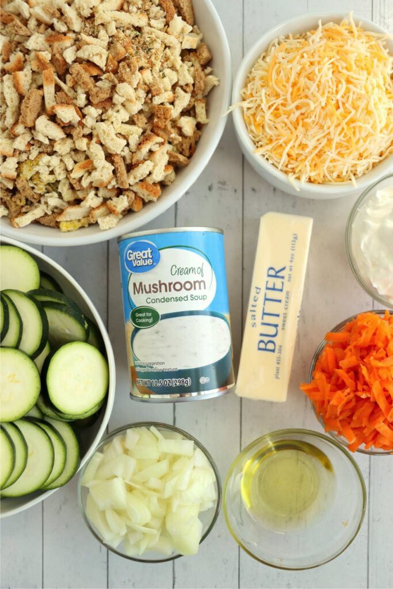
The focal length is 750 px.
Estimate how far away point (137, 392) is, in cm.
46.0
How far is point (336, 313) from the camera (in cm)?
50.8
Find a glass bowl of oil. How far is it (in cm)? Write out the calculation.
Location: (294, 498)
Opposite edges: (223, 508), (365, 489)
Size in the image = sqrt((365 - 223)^2 + (508 - 489)^2) = 143 px
Real size: about 9.2 cm
Depth = focal length * real size / size in the image = 750 * 9.2 / 143 = 48.3 cm
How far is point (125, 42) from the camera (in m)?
0.438
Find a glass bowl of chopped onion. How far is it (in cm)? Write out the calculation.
Location: (149, 492)
Opposite edges: (87, 463), (214, 523)
Size in the image = sqrt((214 - 87)^2 + (523 - 463)^2) = 140 px
Real size: about 8.7 cm
Depth = focal length * real size / size in the image = 750 * 8.7 / 140 = 46.6 cm
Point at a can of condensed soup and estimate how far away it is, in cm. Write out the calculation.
Location: (176, 313)
Opposite edges: (170, 229), (183, 399)
Size in the image = sqrt((183 - 170)^2 + (399 - 229)^2) = 170 px
Real size: about 10.1 cm
Depth = focal length * real size / size in the image = 750 * 10.1 / 170 = 44.6 cm
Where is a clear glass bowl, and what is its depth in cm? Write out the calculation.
Location: (203, 516)
Opposite edges: (90, 530), (213, 460)
Size in the image = sqrt((213 - 90)^2 + (530 - 460)^2) = 142 px
Real size: about 9.0 cm
Depth = focal length * real size / size in the image = 750 * 9.0 / 142 = 47.5 cm
